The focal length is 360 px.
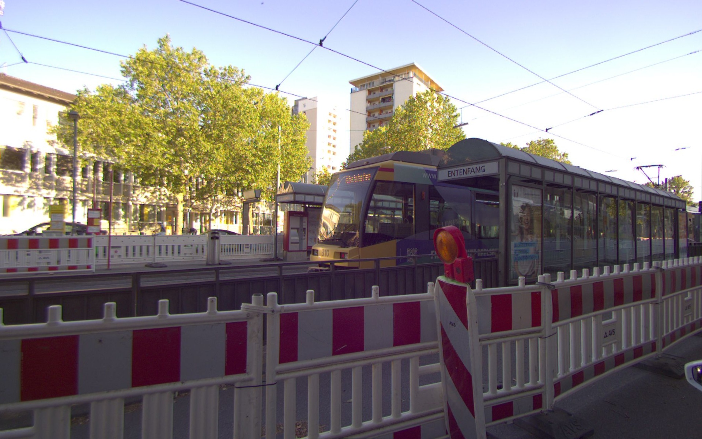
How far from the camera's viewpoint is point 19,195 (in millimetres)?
30058

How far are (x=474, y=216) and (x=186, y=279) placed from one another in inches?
315

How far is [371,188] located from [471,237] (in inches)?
122

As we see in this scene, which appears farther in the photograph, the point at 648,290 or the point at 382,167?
the point at 382,167

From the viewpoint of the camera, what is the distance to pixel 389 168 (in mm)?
8089

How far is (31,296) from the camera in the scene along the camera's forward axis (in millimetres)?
7181

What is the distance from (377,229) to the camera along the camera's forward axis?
8.14 m

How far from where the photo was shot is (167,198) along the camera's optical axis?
41.0 m

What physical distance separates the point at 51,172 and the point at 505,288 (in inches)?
1529

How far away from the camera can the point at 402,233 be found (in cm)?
826

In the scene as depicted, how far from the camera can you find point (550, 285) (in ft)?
27.4

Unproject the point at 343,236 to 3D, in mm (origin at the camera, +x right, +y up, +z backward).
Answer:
(-215, -287, -7742)

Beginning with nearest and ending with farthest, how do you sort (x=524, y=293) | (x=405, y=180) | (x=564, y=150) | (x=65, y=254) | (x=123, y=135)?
1. (x=524, y=293)
2. (x=405, y=180)
3. (x=65, y=254)
4. (x=123, y=135)
5. (x=564, y=150)

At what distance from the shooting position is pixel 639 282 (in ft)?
12.5

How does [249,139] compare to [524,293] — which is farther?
[249,139]

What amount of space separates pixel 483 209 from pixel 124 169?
32.9 meters

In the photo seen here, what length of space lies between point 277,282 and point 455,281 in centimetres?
518

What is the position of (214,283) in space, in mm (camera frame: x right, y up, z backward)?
(-3550, -1507, -9167)

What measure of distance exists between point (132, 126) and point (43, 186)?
10.4 m

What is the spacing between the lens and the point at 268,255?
1483cm

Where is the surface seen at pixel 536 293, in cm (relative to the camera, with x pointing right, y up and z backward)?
(374, -141, -735)

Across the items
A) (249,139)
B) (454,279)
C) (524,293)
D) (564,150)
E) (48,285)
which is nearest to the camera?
(454,279)

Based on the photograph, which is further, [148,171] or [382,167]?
[148,171]
